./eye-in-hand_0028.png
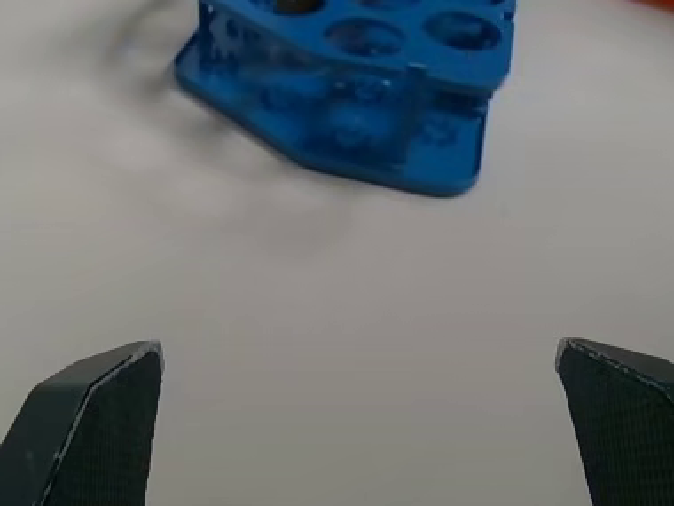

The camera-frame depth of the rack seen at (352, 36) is 258 millimetres.
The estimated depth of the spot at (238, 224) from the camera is 240 millimetres.
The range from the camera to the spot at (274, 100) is 286 millimetres.
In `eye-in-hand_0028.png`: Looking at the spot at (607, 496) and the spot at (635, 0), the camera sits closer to the spot at (607, 496).
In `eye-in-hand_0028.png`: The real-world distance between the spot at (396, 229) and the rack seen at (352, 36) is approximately 72 millimetres.
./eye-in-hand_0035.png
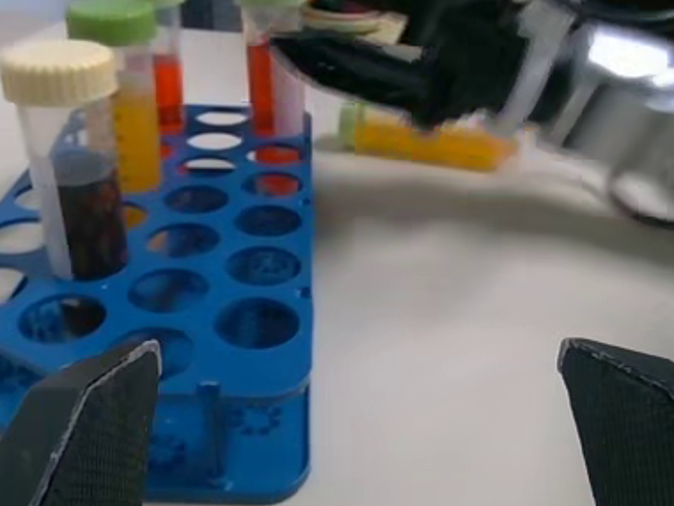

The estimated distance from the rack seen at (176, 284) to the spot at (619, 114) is 229 millimetres.
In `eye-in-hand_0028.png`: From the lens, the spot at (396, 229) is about 246 millimetres away.
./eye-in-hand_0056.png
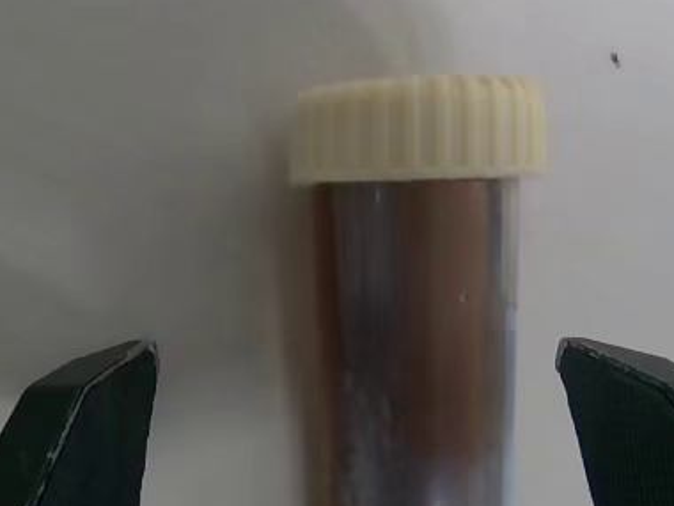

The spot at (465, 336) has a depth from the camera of 99 millimetres.
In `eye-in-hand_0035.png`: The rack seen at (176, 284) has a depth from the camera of 255 millimetres.
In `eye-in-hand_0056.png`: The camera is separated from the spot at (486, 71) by 119 millimetres.
